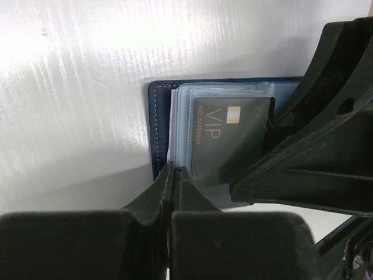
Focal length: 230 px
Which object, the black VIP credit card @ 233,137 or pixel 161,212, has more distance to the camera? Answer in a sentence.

The black VIP credit card @ 233,137 sits farther back.

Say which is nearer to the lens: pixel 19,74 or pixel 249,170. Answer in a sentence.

Pixel 19,74 is closer to the camera.

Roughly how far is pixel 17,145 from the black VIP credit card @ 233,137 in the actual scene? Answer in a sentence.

It's about 0.119m.

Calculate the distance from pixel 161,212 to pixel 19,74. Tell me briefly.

Looks like 0.093m.

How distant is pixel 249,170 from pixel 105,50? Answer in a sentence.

I get 0.104m.

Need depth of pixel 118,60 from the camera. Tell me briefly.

0.124m, roughly.

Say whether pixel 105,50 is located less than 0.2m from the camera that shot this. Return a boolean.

true

